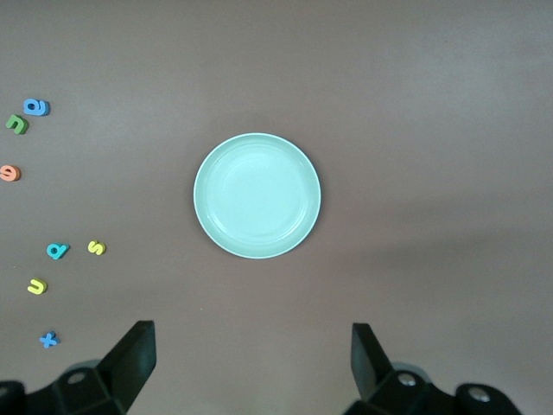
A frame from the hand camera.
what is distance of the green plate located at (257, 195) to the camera ~54cm
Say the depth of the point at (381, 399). ~9cm
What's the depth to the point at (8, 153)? ~53cm
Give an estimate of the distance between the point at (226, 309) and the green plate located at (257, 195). ~21cm
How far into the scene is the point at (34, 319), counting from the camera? ~59cm
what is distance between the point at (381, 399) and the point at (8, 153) ~66cm
